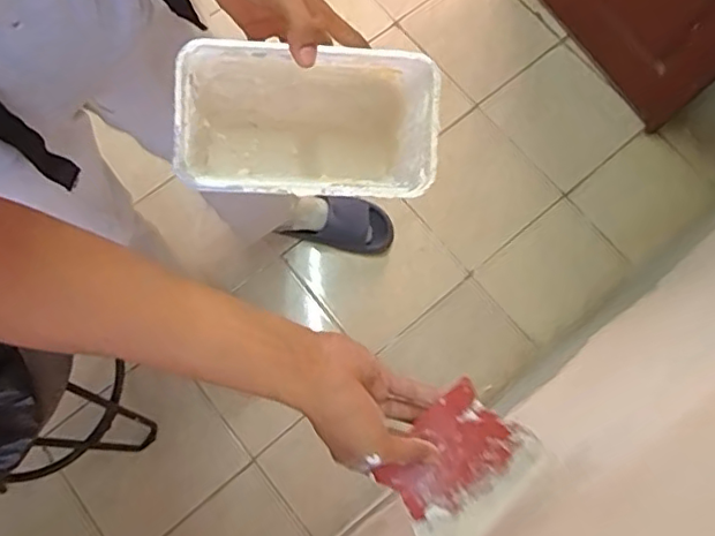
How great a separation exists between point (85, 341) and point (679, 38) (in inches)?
55.14

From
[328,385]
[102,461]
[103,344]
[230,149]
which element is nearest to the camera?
[103,344]

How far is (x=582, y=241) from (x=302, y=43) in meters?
1.162

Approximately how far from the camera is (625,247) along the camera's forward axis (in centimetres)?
146.4

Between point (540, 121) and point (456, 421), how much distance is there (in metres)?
1.189

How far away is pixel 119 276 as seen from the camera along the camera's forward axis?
42.1 cm

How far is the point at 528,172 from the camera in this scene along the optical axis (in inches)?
59.93

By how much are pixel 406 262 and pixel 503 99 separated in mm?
482

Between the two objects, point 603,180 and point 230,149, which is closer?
point 230,149

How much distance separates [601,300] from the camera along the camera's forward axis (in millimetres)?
1434

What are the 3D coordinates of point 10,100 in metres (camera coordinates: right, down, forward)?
(-0.272, -0.132, 0.502)

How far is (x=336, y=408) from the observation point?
46.0 centimetres

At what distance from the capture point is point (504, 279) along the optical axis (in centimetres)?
145.7

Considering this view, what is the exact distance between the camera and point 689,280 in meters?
1.203

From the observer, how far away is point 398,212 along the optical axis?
145.1cm

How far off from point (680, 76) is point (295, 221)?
2.995ft

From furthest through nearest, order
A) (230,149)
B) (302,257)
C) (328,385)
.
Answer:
(302,257) → (230,149) → (328,385)

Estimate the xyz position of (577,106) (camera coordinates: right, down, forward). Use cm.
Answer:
(53.3, -39.5, 156.1)

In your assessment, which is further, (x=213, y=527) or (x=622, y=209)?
(x=622, y=209)

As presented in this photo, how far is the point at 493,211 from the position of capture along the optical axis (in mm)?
1495

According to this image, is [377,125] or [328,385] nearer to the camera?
[328,385]

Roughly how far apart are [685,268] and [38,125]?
1.110 metres

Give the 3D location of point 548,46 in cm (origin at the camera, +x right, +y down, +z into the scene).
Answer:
(47.7, -55.5, 159.4)
